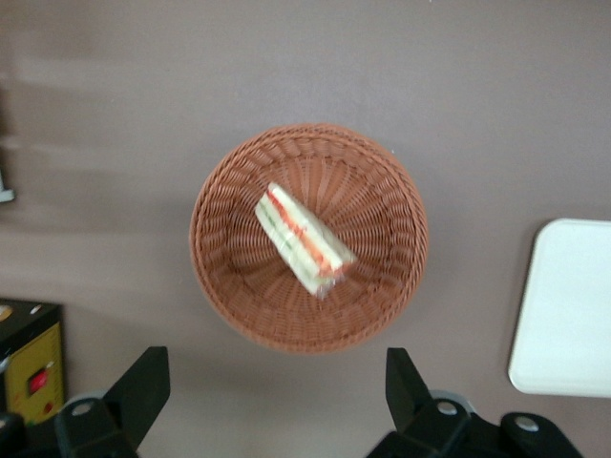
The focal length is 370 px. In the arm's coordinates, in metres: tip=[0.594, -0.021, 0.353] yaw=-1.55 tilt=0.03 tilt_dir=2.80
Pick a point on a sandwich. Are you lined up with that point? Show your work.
Sandwich: at (304, 239)
Going straight down, the gripper lands at: (298, 236)
Offset right in the picture ≈ 0.006 m
Offset up in the picture ≈ -0.002 m
Picture right, in the arm's axes = (cos(yaw), sin(yaw)) = (cos(-1.55), sin(-1.55)) = (0.021, -1.000)
Picture up, in the arm's axes = (-sin(yaw), cos(yaw)) = (1.000, 0.021)
Move = offset right × picture right + offset up × picture up = 0.006 × (0.021, -1.000) + (-0.002) × (1.000, 0.021) = (-0.002, -0.006) m
New position = tip + move = (0.594, -0.021) + (-0.002, -0.006) = (0.592, -0.027) m
Distance to move = √((-0.002)² + (-0.006)²) = 0.006 m
Lined up (within 0.02 m)? 0.006 < 0.02, so yes
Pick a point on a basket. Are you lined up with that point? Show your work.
Basket: at (229, 286)
Going straight down, the gripper lands at: (298, 236)
Offset right in the picture ≈ -0.096 m
Offset up in the picture ≈ -0.082 m
Picture right, in the arm's axes = (cos(yaw), sin(yaw)) = (cos(-1.55), sin(-1.55)) = (0.021, -1.000)
Picture up, in the arm's axes = (-sin(yaw), cos(yaw)) = (1.000, 0.021)
Move = offset right × picture right + offset up × picture up = -0.096 × (0.021, -1.000) + (-0.082) × (1.000, 0.021) = (-0.084, 0.094) m
New position = tip + move = (0.594, -0.021) + (-0.084, 0.094) = (0.510, 0.073) m
Distance to move = √((-0.084)² + 0.094²) = 0.126 m
Lined up (within 0.02 m)? 0.126 ≥ 0.02, so no
